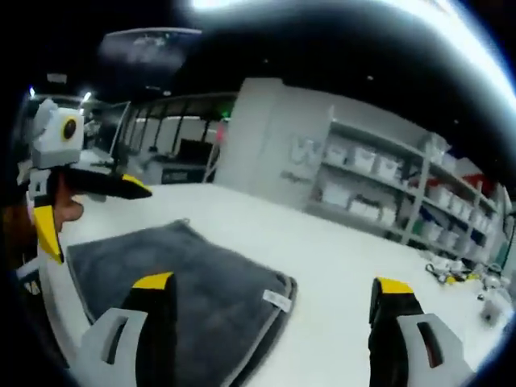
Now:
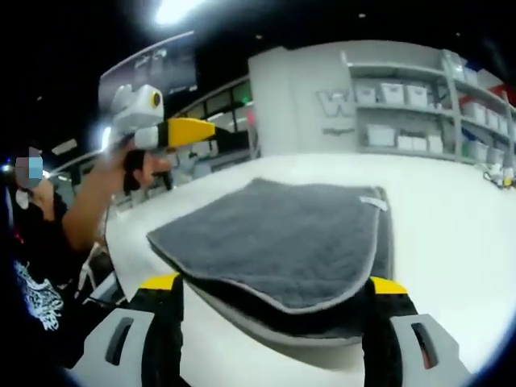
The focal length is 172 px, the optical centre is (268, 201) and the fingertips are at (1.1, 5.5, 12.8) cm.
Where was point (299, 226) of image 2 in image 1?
[187, 309]
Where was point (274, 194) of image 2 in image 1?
[186, 253]
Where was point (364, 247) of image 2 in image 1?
[234, 357]
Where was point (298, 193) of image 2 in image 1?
[209, 263]
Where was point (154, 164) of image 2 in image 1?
[67, 199]
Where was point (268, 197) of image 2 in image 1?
[180, 254]
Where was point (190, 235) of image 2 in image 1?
[99, 272]
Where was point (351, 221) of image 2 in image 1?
[237, 325]
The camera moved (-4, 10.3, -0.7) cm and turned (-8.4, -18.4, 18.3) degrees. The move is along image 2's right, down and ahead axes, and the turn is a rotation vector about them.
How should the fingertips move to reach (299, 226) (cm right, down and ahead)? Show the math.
Match in image 1: (187, 309)
Lens distortion: too large to triangulate
Depth by eye ≈ 23.7 cm
Right of the camera ≈ 4.4 cm
Down from the camera ≈ 3.6 cm
Offset = (right, down, depth) − fingertips = (4.4, 3.6, 23.7) − (1.1, 5.5, 12.8) = (3.3, -1.9, 10.9) cm
Is that point where the fingertips would close? no
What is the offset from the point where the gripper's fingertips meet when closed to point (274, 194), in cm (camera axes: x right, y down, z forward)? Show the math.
Match in image 1: (186, 253)
Lens distortion: too large to triangulate
Depth by eye ≈ 36.7 cm
Right of the camera = (x − centre x) × depth ÷ focal length = (274 − 268) × 36.7 ÷ 172 = 1.3 cm
Down from the camera = (y − centre y) × depth ÷ focal length = (194 − 201) × 36.7 ÷ 172 = -1.5 cm
Offset = (right, down, depth) − fingertips = (1.3, -1.5, 36.7) − (1.1, 5.5, 12.8) = (0.2, -7.0, 23.9) cm
Is that point where the fingertips would close? no
